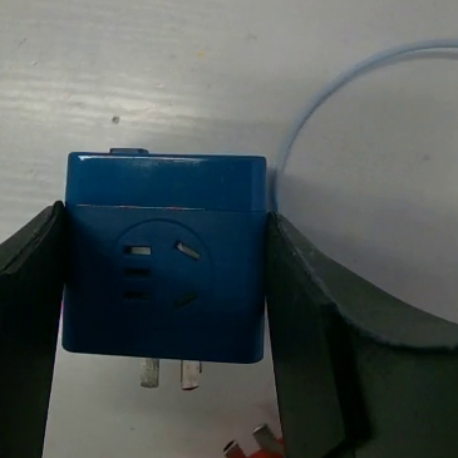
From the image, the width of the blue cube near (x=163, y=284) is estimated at 5 cm.
